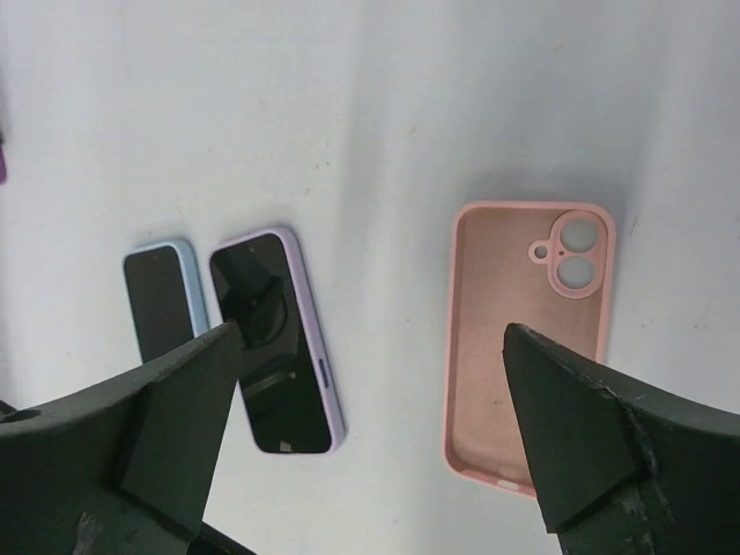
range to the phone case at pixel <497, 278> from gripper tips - 4.2in
